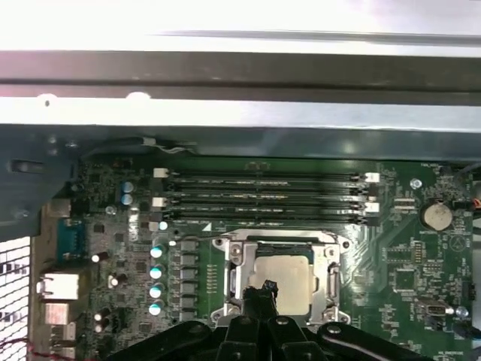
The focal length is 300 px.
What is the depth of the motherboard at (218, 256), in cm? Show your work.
True size ≈ 30.7 cm
Edges: (58, 256), (471, 258)
Apparent size = √((471 - 58)² + (258 - 256)²) = 413 px
Depth = focal length · true size / apparent size = 300 · 30.7 / 413 = 22.3 cm
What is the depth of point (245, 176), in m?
0.22
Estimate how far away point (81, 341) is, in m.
0.22
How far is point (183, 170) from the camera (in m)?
0.22
